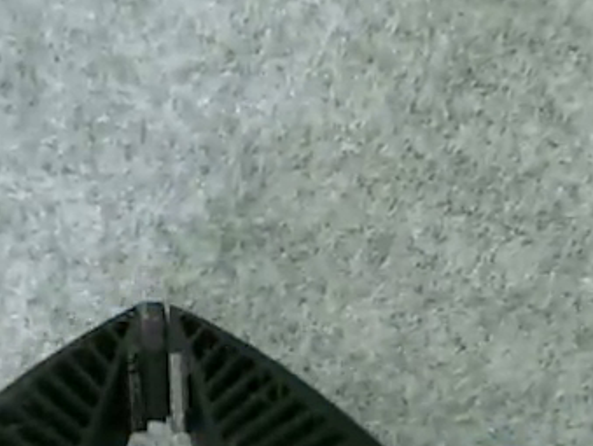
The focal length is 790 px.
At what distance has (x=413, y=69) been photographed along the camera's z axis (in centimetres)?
14.2

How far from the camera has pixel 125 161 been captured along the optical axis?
13.2 centimetres

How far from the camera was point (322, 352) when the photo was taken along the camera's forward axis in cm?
14.5

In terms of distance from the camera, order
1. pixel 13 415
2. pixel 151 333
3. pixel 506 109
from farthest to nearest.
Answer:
1. pixel 506 109
2. pixel 151 333
3. pixel 13 415

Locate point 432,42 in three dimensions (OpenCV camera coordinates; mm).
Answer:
(24, -32, 143)

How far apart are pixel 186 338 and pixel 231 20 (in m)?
0.054

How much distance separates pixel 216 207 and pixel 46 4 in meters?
0.044

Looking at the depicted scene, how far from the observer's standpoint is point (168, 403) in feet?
0.393

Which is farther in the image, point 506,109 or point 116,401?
point 506,109

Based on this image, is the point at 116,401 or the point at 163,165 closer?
the point at 116,401

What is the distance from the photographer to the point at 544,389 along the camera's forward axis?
0.514ft

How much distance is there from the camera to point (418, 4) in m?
0.141

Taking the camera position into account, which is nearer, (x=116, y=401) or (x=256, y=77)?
(x=116, y=401)

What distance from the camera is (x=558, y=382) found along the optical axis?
157 millimetres

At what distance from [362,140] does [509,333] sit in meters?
0.046

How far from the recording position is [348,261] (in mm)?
144

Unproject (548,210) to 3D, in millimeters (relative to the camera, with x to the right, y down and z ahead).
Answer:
(45, -2, 152)

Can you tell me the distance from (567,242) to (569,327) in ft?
0.053

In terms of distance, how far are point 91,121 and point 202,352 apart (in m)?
0.043

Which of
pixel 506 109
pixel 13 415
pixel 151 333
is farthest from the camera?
pixel 506 109

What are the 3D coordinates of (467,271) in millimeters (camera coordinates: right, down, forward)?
(31, 9, 150)

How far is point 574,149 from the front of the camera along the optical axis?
5.98 inches
